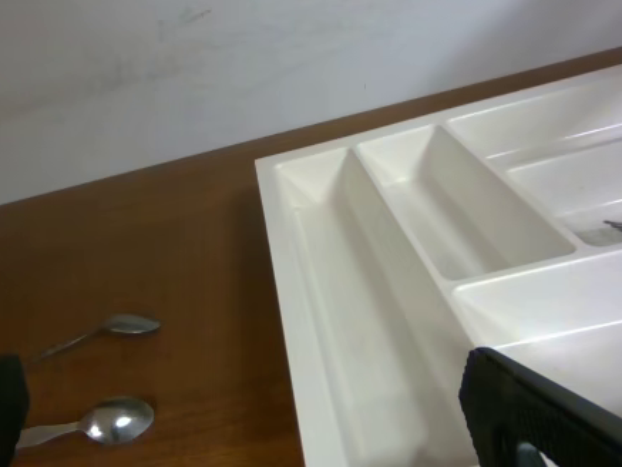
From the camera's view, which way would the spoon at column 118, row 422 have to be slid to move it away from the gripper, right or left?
Left

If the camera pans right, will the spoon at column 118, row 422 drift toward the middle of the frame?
No

